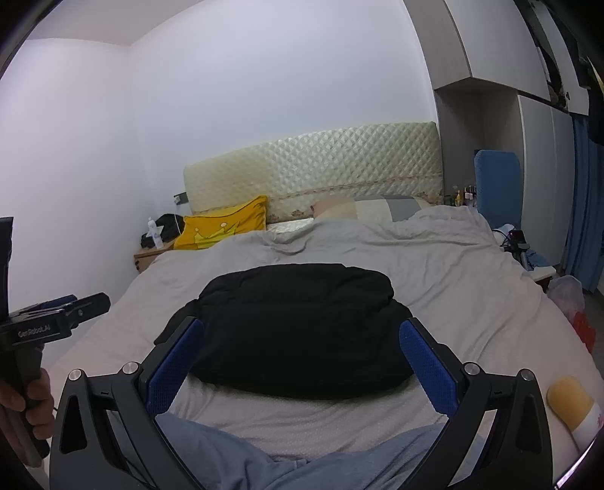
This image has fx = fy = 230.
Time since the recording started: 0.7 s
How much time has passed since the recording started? 0.7 s have passed since the recording started.
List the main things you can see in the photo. There is a bed with a pale sheet, a puffy black item, a quilted headboard, a yellow item, a striped pillow, tall cabinets, a blue curtain and a gripper with blue pads.
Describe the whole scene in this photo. A bedroom with white walls has a bed covered in a pale grey sheet, with a puffy black item lying in the middle of it. Behind the bed is a cream quilted headboard, with a yellow item and a striped pillow near it, and tall cabinets stand on the right. Gripper fingers with blue pads reach in from the bottom, and a hand holds a black device at the left edge.
Please determine whether the surface at x=198, y=142 is closer to the camera than the point at pixel x=295, y=328. Yes or no? no
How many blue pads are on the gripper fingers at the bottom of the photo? Two blue pads
